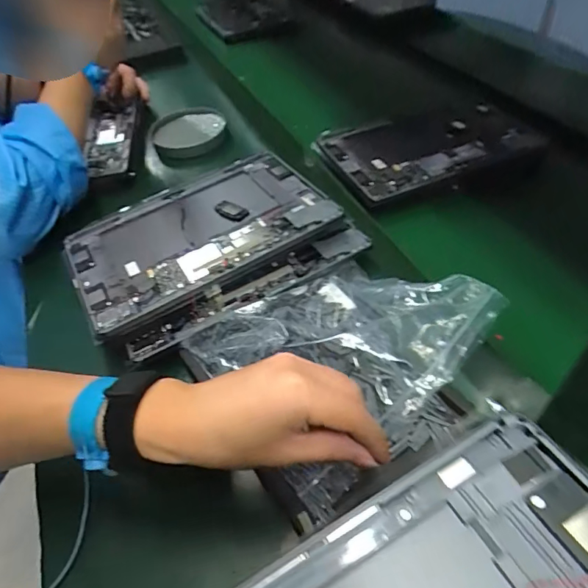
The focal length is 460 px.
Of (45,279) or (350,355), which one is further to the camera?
(45,279)

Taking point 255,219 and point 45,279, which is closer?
point 255,219

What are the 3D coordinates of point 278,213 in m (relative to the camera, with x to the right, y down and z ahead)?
(-0.015, -0.082, 0.471)

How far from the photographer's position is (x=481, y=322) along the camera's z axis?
1.237 ft

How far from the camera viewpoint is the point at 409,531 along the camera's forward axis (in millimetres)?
153

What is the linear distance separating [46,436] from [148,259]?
202 mm

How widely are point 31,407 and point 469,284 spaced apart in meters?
0.337

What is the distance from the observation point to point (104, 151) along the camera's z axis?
2.074 feet

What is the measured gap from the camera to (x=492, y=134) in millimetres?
618

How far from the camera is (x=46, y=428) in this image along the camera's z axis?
0.287m

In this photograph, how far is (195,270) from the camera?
0.422 meters

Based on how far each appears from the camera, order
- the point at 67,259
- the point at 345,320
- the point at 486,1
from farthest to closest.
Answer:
the point at 486,1, the point at 67,259, the point at 345,320

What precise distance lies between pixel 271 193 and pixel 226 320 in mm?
164

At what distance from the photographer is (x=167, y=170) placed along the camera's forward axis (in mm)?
663

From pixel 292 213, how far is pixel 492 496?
352 millimetres

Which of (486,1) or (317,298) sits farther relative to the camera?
(486,1)

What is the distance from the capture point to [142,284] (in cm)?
42.4

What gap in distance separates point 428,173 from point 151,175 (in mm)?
376

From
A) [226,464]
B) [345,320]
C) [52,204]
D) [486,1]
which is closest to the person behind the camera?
[226,464]

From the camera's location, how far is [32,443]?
0.963 feet

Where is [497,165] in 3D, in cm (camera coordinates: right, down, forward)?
(24.7, -15.6, 55.6)

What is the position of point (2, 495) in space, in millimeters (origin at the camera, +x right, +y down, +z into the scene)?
(-529, 365, 834)

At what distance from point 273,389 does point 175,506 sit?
180mm
